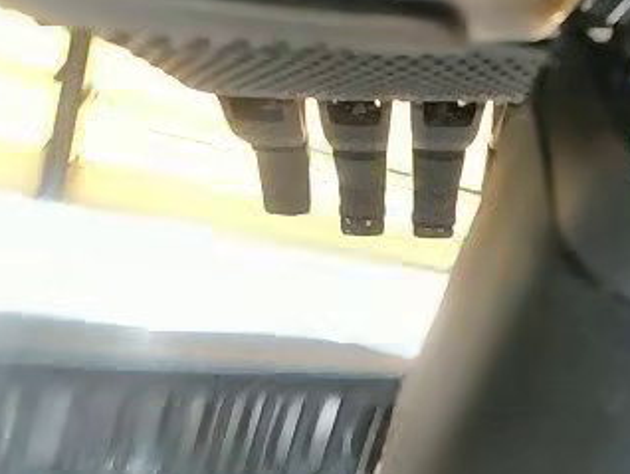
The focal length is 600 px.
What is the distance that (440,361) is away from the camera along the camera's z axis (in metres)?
0.065

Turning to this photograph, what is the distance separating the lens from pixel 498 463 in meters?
0.058

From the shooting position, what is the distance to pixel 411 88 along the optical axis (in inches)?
3.07

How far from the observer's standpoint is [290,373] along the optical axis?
0.335 m

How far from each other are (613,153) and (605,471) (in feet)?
0.101

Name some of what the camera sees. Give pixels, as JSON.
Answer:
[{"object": "rack", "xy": [147, 469]}]

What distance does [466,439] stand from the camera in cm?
6.0

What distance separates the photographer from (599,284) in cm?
4.8

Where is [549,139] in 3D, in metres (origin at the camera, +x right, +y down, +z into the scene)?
(0.021, -0.009, 0.051)

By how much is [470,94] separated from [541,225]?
0.032m

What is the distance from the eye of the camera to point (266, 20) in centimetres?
6.1

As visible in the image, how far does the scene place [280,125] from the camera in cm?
12.5

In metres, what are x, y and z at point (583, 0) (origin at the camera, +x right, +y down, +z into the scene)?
(0.023, -0.021, 0.051)
